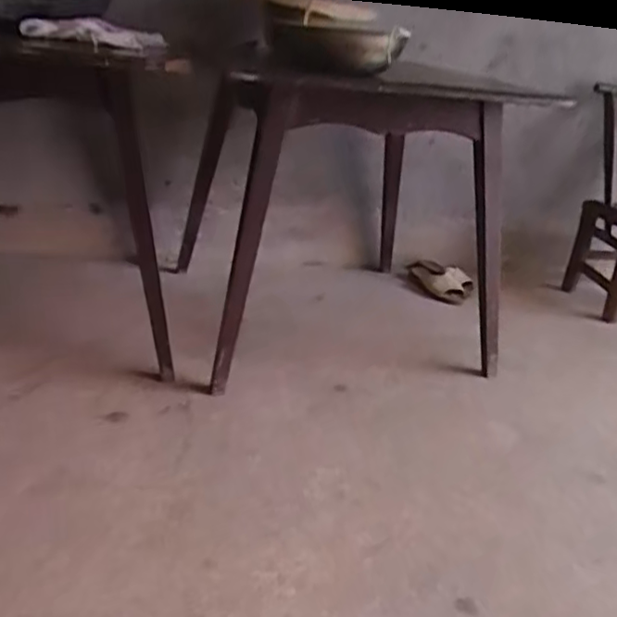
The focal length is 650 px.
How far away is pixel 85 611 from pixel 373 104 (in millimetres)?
985

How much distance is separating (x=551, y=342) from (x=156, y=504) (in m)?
1.170

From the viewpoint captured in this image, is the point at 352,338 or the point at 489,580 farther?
the point at 352,338

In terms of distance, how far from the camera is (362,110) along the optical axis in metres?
1.283

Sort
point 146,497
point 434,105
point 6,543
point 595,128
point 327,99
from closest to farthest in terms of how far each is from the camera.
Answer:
point 6,543 < point 146,497 < point 327,99 < point 434,105 < point 595,128

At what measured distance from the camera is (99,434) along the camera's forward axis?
118.3 centimetres

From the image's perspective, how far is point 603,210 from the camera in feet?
6.536

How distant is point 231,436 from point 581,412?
766 millimetres

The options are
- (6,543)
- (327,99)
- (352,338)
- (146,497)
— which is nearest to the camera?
(6,543)

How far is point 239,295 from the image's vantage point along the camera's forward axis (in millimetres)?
1312

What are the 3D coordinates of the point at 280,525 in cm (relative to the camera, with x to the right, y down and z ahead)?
(-4.5, 34.4, 103.1)

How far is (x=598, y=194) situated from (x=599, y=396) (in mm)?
828

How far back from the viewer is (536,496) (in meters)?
1.176

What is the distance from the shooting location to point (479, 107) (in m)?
1.375

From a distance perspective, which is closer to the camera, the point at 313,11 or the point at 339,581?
the point at 339,581

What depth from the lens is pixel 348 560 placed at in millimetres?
984

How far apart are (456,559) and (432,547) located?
40mm

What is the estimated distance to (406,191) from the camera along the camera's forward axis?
2118mm

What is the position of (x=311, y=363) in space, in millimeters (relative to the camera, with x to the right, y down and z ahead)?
(8, 129, 1523)

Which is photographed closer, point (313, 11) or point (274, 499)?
point (274, 499)

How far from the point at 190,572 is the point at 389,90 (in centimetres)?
91.1

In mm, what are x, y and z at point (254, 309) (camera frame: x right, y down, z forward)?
(-139, 4, 1669)

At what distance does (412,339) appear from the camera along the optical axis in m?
1.707
